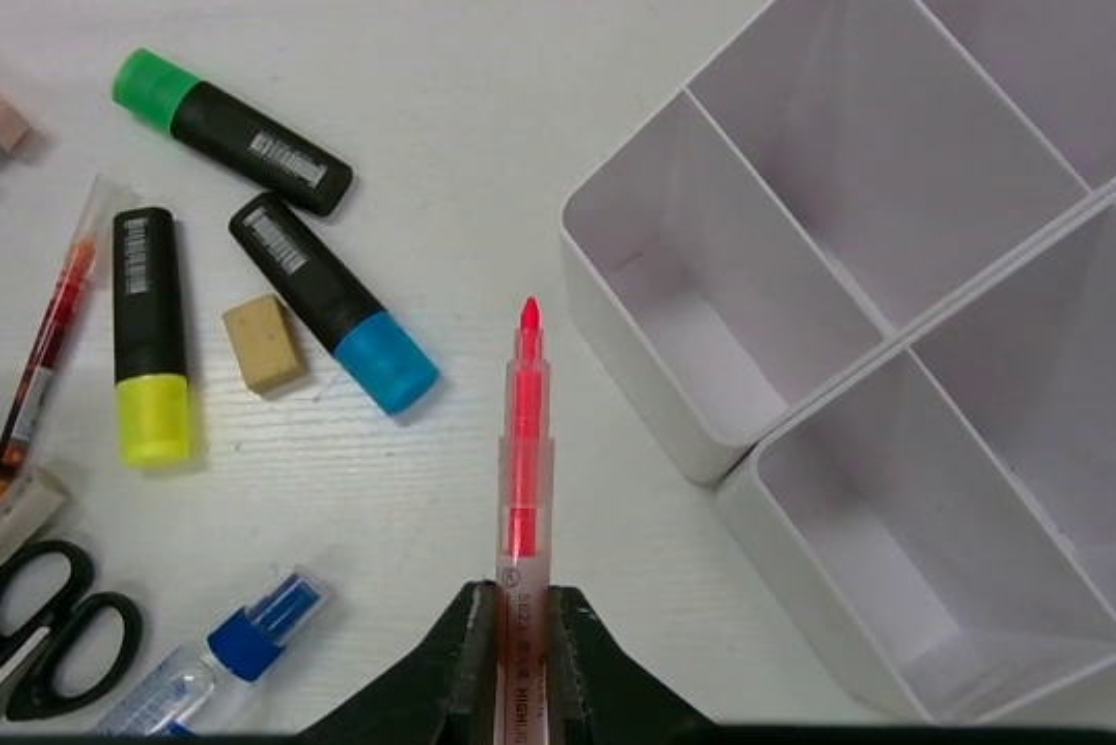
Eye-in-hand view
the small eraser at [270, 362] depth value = 31 centimeters
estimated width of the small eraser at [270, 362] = 2 centimeters
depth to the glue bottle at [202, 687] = 28 centimeters
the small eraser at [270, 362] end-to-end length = 3 centimeters
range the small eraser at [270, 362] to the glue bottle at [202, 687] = 12 centimeters
